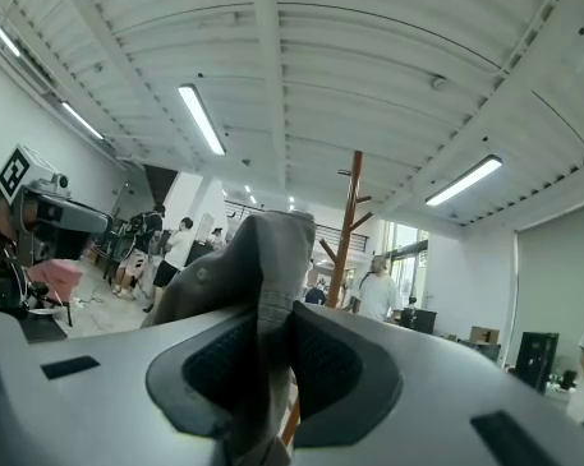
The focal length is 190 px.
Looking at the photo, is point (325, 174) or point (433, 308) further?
point (433, 308)

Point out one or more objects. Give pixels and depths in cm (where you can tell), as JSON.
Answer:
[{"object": "stand", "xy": [348, 218], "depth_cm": 62.5}, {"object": "grey cloth", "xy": [251, 267]}]

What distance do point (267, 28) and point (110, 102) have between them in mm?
3270

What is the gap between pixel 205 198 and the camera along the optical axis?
3.520m

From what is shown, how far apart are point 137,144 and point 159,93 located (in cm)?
224.8

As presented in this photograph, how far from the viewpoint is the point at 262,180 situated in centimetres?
352.7

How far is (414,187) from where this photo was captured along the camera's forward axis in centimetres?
243.3

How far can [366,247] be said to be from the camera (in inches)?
219.66

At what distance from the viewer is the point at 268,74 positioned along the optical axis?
1340 millimetres

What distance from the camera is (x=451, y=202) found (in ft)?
8.937

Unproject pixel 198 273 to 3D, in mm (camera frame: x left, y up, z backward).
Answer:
(56, -26, -109)

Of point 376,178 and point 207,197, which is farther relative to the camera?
point 207,197

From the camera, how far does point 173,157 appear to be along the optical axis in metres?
3.544

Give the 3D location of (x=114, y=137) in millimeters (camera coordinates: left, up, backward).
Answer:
(3778, 1945, -2813)

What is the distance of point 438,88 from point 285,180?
260.2 centimetres

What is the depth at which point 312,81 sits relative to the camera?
4.756ft

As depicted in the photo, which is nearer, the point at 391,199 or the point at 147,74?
the point at 147,74

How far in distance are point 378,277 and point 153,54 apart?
12.645 ft
